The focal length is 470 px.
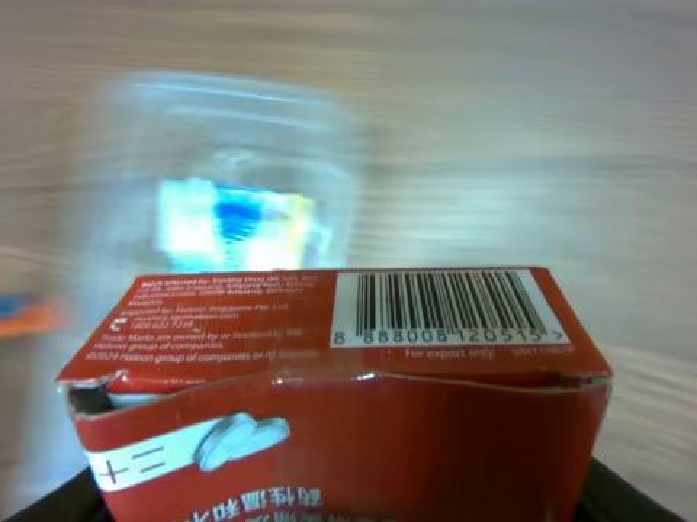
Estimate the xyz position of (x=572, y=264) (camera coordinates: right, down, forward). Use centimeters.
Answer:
(14.4, 0.2, 30.3)

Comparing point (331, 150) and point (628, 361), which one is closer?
point (628, 361)

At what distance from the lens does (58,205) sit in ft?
1.27

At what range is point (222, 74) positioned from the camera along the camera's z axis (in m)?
0.36

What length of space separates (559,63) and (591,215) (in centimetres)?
10.5

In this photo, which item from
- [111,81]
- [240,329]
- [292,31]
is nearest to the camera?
[240,329]

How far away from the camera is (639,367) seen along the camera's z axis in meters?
0.29

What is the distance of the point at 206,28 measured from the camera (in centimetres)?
37.0

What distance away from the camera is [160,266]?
14.37 inches

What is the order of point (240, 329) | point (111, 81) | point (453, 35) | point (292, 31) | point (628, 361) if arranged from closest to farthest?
point (240, 329) < point (628, 361) < point (453, 35) < point (292, 31) < point (111, 81)

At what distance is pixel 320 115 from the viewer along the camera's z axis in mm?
346

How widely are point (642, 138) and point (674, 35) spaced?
7.0 cm

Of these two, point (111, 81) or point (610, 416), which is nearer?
point (610, 416)

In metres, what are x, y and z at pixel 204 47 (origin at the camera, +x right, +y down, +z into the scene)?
(-0.114, -0.170, 0.370)

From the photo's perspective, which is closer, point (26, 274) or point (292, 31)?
point (292, 31)

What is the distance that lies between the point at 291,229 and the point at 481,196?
13.5 cm

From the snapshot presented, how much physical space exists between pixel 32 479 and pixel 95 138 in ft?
0.92

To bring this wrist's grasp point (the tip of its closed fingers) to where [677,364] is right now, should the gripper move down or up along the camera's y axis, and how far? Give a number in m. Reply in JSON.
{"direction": "down", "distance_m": 0.029}

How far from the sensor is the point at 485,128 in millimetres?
320

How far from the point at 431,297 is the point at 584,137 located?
29.3 cm

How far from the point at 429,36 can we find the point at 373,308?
12.60 inches

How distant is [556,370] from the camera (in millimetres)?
53

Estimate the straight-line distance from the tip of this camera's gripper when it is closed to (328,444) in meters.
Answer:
0.04

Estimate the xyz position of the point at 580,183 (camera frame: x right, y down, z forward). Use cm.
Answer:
(15.1, -5.1, 30.6)

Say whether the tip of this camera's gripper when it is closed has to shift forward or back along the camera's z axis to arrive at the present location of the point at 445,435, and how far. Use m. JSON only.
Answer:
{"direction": "back", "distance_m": 0.040}

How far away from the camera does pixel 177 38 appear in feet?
1.23

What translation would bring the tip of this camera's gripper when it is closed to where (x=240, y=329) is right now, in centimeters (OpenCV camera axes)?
(-1.3, -2.5, -3.3)
